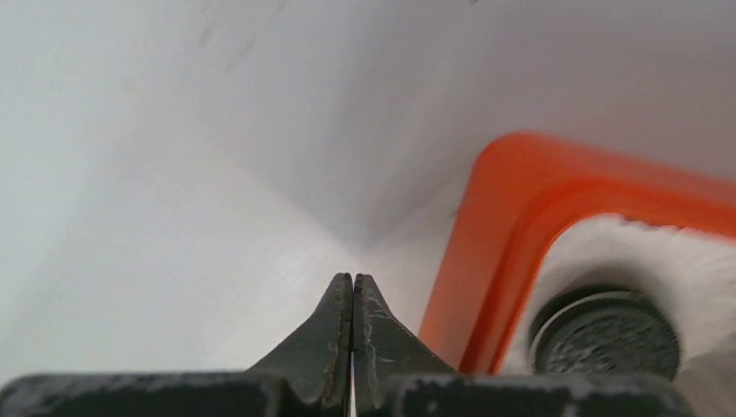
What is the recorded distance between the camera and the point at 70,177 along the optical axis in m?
0.155

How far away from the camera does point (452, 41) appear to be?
139 millimetres

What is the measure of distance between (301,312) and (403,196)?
54 millimetres

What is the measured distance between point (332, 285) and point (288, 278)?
0.036m

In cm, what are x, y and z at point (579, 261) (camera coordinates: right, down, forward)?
(6.5, 1.6, 15.2)

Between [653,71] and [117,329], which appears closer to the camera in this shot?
[653,71]

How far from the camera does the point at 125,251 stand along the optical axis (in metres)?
0.163

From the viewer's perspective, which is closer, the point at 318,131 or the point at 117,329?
the point at 318,131

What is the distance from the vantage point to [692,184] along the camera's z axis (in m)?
0.139

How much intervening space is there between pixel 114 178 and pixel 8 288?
2.42 inches

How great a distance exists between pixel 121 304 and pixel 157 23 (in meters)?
0.095

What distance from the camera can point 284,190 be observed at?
6.07 inches

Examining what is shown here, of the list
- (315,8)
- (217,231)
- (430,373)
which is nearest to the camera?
(430,373)

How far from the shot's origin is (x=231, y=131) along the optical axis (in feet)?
0.487

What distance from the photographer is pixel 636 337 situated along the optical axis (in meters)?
0.152

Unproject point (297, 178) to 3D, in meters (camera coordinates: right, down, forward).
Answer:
(-0.022, -0.009, 0.153)

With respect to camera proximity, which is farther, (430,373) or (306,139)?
(306,139)

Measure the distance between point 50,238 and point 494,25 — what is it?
0.508 ft

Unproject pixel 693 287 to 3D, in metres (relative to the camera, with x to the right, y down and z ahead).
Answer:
(0.102, 0.025, 0.155)

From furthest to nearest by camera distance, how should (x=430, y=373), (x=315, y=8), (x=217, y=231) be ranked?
(x=217, y=231) → (x=315, y=8) → (x=430, y=373)

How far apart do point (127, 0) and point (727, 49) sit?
6.50 inches

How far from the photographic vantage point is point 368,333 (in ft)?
0.318

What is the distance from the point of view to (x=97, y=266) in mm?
165
